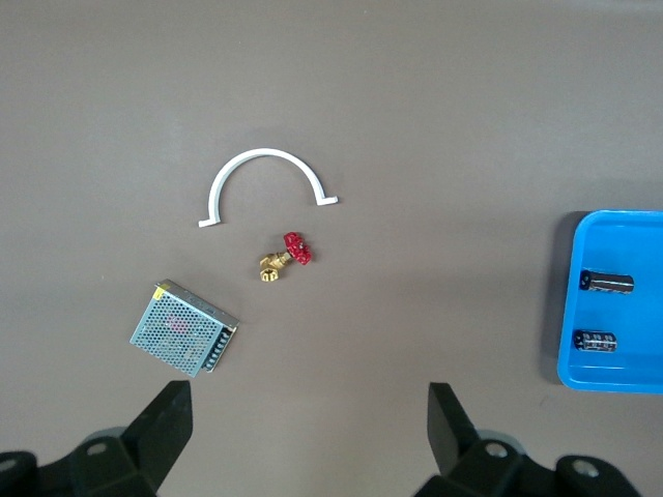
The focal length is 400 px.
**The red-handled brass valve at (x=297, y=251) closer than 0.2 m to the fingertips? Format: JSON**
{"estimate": false}

